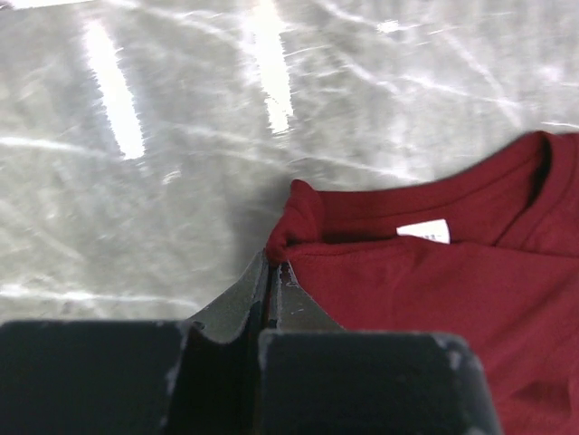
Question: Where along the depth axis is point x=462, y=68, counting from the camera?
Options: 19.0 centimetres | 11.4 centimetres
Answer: 19.0 centimetres

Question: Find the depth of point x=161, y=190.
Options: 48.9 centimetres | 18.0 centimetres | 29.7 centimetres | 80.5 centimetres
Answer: 18.0 centimetres

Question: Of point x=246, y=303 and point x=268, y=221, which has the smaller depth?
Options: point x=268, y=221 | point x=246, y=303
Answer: point x=246, y=303

